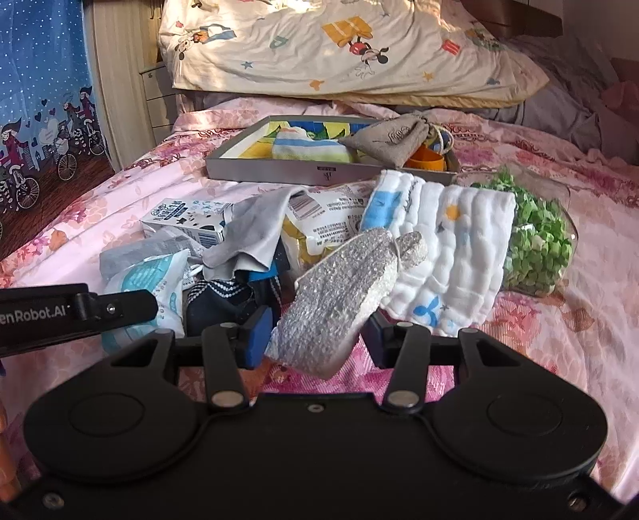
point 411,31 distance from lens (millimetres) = 578
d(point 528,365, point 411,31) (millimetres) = 816
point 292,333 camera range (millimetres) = 129
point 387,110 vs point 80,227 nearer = point 80,227
